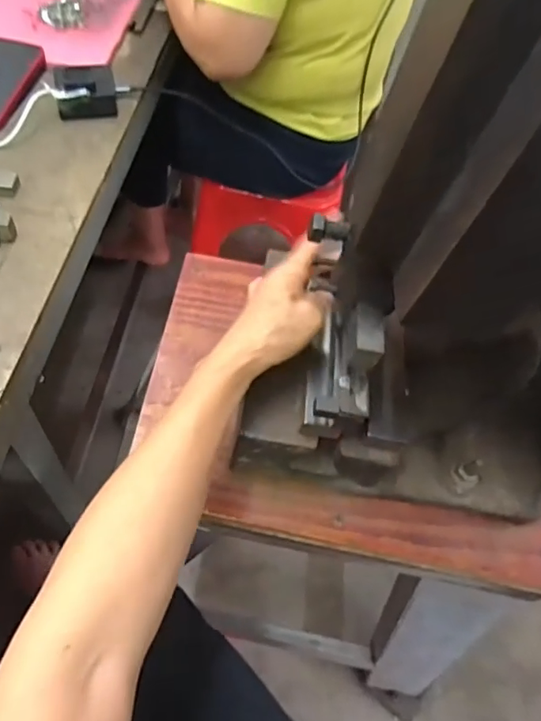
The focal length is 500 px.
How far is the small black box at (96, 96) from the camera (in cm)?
65.0
